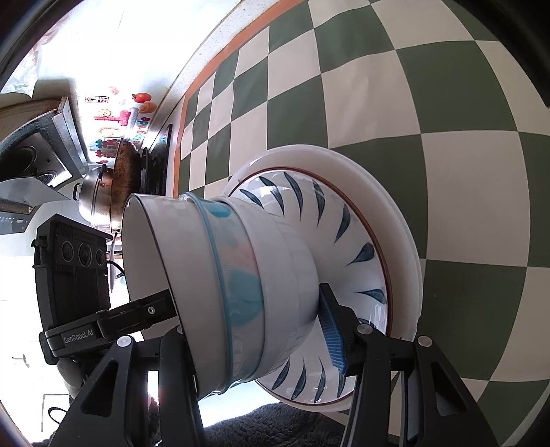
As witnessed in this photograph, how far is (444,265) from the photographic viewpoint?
8.7 cm

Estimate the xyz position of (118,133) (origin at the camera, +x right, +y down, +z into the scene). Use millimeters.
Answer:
(-607, -385, 589)

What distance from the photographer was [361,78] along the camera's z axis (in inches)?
4.44

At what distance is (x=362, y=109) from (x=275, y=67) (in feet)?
0.418

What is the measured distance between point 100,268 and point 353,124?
10.76 inches

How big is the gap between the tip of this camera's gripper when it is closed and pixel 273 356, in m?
0.045

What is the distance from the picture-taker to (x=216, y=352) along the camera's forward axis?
7.2 cm

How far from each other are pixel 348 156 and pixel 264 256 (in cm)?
9.1

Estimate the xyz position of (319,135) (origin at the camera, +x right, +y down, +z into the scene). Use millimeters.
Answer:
(34, -73, 146)

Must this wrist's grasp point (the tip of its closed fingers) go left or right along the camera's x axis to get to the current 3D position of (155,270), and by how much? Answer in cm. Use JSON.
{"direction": "left", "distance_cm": 9.4}

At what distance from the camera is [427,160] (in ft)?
0.299

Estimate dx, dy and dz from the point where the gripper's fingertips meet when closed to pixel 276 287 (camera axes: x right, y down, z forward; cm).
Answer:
(0.0, -1.3, -4.1)

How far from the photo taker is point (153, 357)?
6.3 centimetres

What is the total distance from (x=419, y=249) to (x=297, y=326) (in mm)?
80

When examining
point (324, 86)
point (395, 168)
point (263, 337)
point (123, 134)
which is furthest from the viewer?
point (123, 134)

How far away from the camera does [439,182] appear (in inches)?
3.43

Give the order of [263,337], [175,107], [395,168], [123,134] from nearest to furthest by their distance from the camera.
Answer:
[263,337] < [395,168] < [175,107] < [123,134]

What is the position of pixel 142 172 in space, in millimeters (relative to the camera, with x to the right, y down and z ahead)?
(-375, -173, 502)

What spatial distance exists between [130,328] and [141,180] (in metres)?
0.536

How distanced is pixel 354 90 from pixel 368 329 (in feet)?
0.494

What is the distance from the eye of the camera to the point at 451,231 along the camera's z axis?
84 mm

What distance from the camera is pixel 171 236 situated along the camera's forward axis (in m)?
0.072

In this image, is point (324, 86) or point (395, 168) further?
point (324, 86)

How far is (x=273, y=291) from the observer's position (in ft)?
0.286

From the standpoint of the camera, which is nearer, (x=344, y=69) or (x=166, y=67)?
(x=344, y=69)

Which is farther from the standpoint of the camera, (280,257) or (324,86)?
(324,86)

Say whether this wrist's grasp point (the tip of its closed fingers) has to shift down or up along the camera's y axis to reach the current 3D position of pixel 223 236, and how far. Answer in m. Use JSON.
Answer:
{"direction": "up", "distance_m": 0.035}
